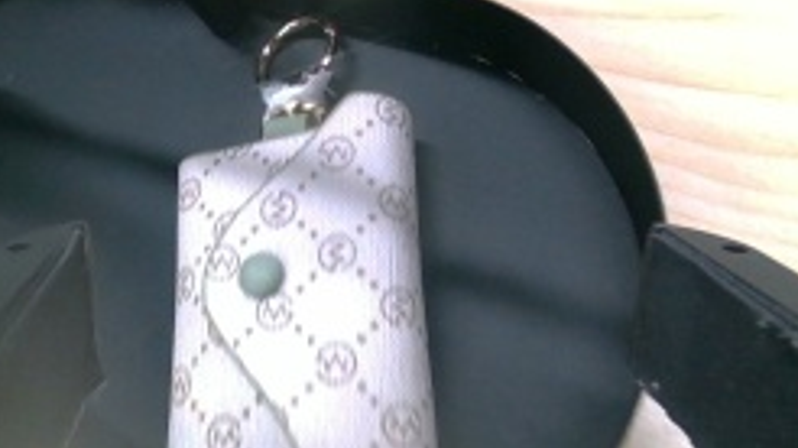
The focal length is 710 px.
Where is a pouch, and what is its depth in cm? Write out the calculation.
Pixel: (306, 365)
Edges: (176, 339), (426, 339)
Span in the image = 426 - 176 = 250 px
Actual span ≈ 5.7 cm
Distance from the camera = focal length · actual span / span in the image = 710 · 5.7 / 250 = 16.2 cm
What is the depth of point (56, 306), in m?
0.086
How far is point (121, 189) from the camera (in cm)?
21.7
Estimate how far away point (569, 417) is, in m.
0.151
